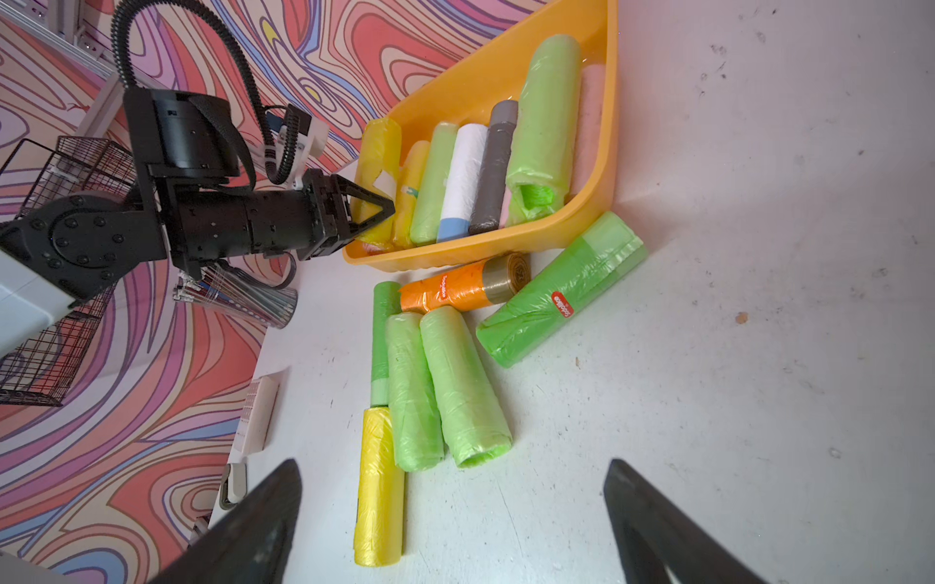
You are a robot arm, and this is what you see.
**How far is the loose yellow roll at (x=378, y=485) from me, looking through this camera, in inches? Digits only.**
12.9

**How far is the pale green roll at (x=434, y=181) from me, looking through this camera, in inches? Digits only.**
16.2

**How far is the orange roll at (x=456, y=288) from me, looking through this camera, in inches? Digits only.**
13.4

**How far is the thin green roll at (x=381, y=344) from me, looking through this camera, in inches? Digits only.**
15.5

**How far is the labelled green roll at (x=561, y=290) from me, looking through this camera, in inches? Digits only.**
10.5

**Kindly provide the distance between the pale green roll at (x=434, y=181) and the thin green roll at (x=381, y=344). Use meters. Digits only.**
0.200

